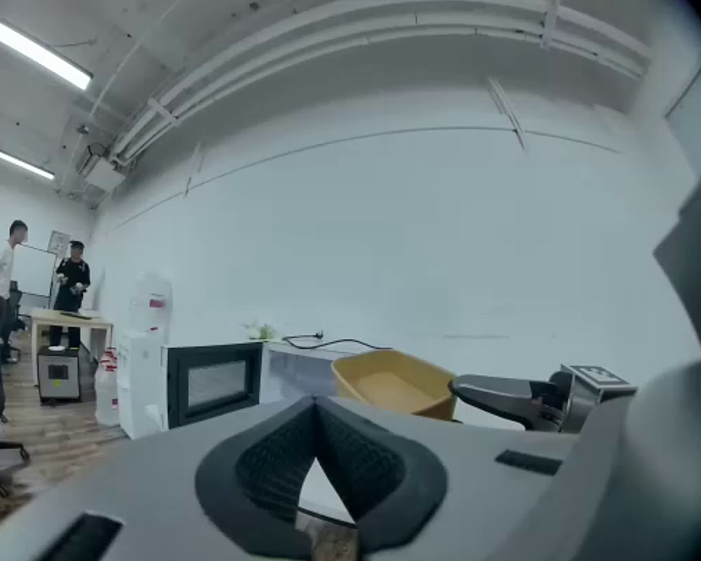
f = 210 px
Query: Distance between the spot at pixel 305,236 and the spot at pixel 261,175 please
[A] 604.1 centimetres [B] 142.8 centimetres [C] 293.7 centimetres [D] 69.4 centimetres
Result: [D] 69.4 centimetres
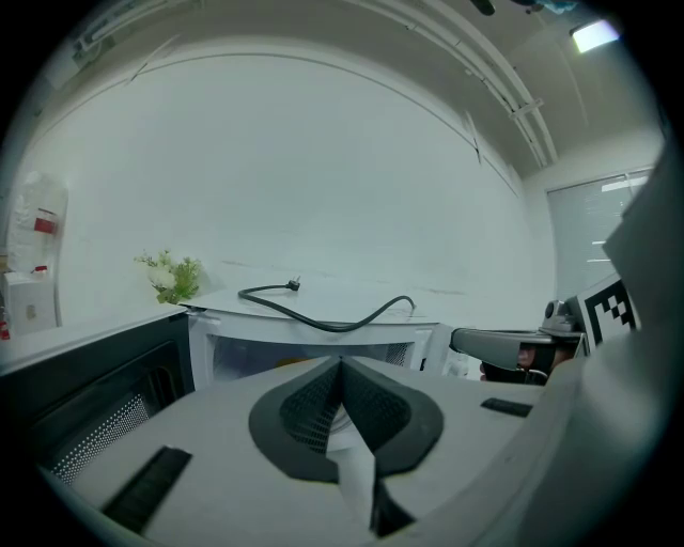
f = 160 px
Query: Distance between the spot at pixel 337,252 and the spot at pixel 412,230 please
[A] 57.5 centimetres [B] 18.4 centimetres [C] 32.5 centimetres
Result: [C] 32.5 centimetres
